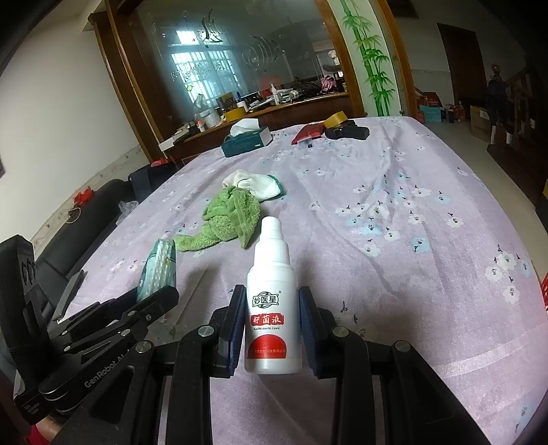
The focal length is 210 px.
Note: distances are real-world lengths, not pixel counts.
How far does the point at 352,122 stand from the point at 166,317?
2.050ft

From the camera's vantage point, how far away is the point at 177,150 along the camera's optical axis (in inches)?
47.40

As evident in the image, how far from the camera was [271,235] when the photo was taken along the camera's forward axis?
0.132 metres

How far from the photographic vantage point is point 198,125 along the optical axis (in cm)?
104.1

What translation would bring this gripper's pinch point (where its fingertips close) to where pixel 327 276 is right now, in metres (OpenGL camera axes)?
(0.051, 0.001, -0.053)

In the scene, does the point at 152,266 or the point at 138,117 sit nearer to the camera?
the point at 152,266

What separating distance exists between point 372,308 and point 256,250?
10.0 centimetres

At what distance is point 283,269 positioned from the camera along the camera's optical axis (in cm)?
11.2

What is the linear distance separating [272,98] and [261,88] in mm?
145

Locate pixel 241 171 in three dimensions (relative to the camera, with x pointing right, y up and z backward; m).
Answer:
(-0.048, 0.107, -0.333)

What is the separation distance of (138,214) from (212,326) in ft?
2.017

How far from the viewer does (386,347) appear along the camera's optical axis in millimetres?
67

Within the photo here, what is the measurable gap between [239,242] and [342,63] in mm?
863

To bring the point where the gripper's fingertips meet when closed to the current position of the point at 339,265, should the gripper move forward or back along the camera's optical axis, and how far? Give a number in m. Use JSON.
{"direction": "forward", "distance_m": 0.057}

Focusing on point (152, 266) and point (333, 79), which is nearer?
point (152, 266)

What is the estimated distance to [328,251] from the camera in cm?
20.4

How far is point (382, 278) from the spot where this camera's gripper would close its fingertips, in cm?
9.8

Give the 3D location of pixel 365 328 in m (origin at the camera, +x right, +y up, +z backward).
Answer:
(0.070, -0.067, -0.132)

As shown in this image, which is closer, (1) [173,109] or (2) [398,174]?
(2) [398,174]

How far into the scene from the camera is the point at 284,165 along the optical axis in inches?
16.69

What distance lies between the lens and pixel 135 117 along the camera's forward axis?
3.862 feet

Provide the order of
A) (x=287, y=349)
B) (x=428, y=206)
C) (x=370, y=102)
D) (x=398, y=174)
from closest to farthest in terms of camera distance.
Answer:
1. (x=287, y=349)
2. (x=428, y=206)
3. (x=398, y=174)
4. (x=370, y=102)

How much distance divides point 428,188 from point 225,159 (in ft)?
1.888

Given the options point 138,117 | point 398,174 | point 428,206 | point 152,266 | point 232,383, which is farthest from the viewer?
point 138,117

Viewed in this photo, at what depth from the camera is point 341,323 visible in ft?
0.470

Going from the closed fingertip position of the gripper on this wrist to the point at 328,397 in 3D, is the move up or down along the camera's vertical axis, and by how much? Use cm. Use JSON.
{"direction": "down", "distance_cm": 6.7}

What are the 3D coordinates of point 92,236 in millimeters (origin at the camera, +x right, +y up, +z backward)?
(-1153, 4, -1006)
